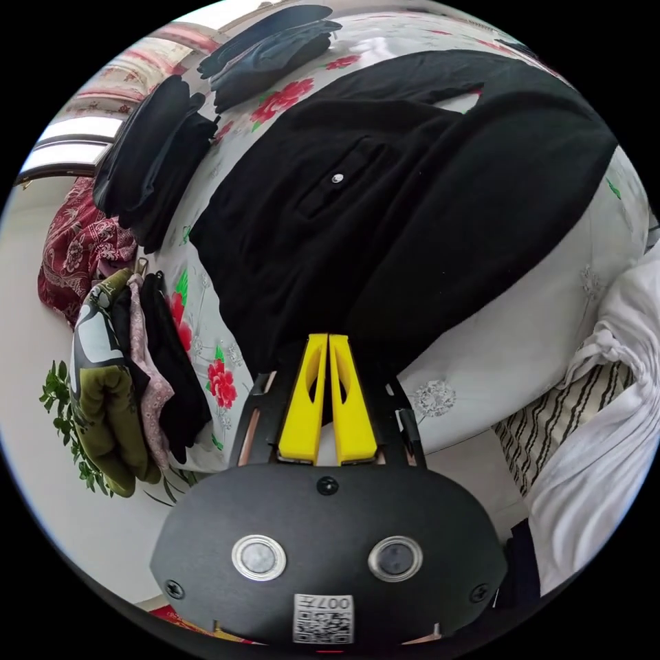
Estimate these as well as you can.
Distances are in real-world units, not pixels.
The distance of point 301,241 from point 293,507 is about 19.2 centimeters.
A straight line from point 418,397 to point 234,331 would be 21.1 centimeters long.
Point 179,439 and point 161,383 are 13.6 centimeters apart.
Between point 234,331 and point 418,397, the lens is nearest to point 418,397.
